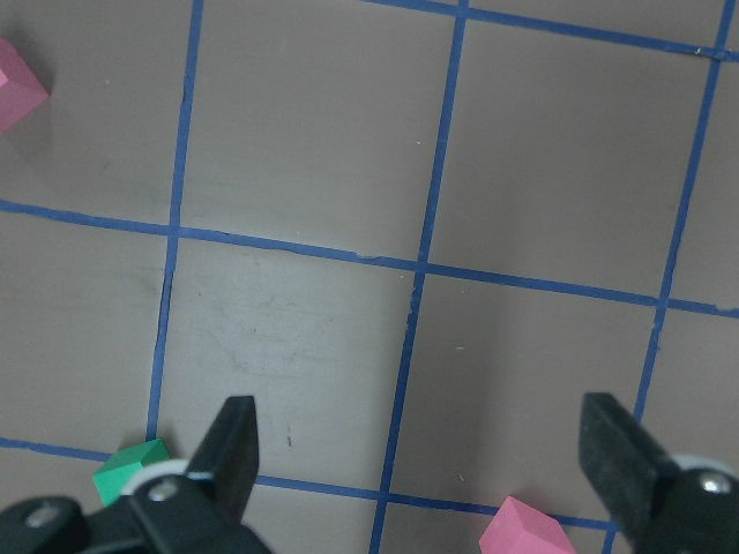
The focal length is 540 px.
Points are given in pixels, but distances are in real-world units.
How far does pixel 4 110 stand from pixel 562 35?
1.645 ft

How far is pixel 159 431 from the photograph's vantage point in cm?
53.2

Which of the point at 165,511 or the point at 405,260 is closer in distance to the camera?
the point at 165,511

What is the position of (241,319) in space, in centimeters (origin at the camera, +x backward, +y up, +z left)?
(-51.9, -4.2, 13.2)

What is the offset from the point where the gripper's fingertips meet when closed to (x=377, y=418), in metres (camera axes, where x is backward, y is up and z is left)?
(-0.374, -0.103, 0.014)

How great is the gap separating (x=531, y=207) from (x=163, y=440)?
0.42 metres

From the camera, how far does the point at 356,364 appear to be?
0.53m

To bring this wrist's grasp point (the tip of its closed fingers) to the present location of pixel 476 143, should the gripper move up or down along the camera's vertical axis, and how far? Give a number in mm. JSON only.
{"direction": "up", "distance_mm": 161}

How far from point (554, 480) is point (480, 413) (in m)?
0.10

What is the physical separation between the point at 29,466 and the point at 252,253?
312 millimetres

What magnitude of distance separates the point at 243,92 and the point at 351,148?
0.362 ft

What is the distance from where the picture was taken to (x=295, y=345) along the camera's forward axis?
0.52 m

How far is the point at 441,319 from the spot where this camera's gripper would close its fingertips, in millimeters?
366

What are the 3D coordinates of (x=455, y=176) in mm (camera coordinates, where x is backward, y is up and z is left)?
(-505, 93, -71)

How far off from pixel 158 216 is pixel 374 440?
0.983ft

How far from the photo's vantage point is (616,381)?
0.53 m

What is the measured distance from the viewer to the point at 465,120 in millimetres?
499

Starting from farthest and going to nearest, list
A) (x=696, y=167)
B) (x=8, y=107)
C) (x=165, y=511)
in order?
(x=696, y=167), (x=8, y=107), (x=165, y=511)

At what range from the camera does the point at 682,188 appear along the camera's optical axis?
510 mm

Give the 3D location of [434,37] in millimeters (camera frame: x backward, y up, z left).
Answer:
(-489, 216, -50)

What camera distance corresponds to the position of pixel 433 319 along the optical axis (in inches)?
20.54

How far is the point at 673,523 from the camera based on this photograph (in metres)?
0.08

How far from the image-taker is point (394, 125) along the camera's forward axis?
499mm

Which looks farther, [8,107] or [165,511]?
[8,107]

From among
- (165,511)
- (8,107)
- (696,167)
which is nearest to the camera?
(165,511)

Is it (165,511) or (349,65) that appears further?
(349,65)

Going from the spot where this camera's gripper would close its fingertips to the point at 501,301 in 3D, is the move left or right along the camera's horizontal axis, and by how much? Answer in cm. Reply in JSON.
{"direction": "right", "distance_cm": 10.6}
